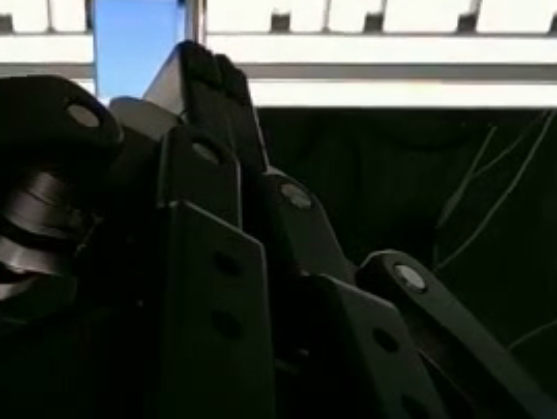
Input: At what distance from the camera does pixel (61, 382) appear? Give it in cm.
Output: It's 7.7 cm away.
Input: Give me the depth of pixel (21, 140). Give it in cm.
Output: I'd estimate 10.0 cm.
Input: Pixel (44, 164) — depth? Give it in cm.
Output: Pixel (44, 164) sits about 10.4 cm away.
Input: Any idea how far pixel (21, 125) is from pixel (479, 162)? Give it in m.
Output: About 1.388 m, straight-line.
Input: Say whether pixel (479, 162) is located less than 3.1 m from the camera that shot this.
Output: Yep
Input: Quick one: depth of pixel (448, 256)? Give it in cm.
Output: Depth: 155.0 cm.
